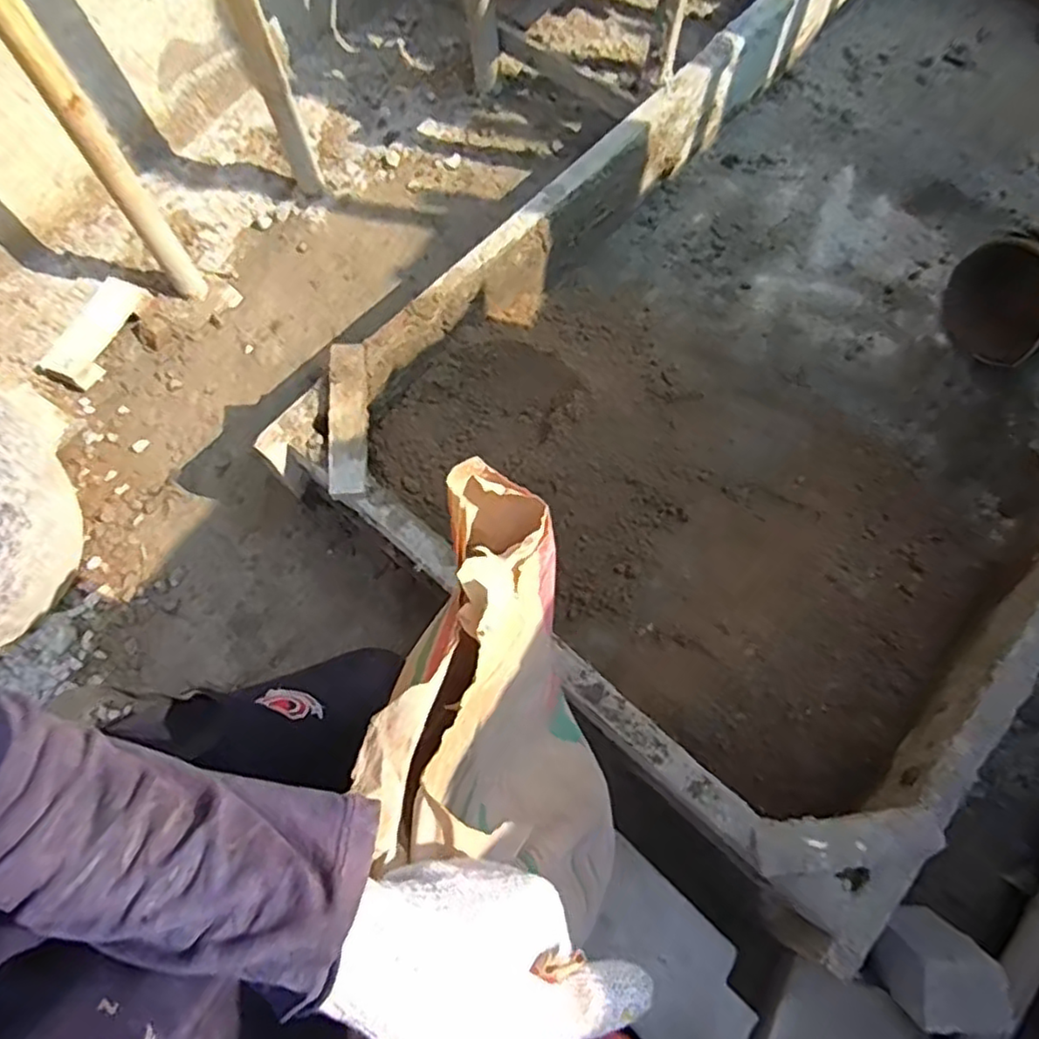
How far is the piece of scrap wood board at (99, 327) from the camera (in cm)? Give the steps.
Opposite edges: (137, 285), (60, 382)
Actual size ≈ 27.3 cm
Size in the image = √((137 − 60)² + (382 − 285)²) = 124 px
Focal length ≈ 680 px
Distance from the camera = focal length × actual size / size in the image = 680 × 27.3 / 124 = 149.7 cm
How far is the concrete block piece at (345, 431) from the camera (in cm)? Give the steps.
Opposite edges: (348, 343), (348, 496)
Actual size ≈ 25.4 cm
Size in the image = 496 − 343 = 153 px
Distance from the camera = focal length × actual size / size in the image = 680 × 25.4 / 153 = 112.9 cm
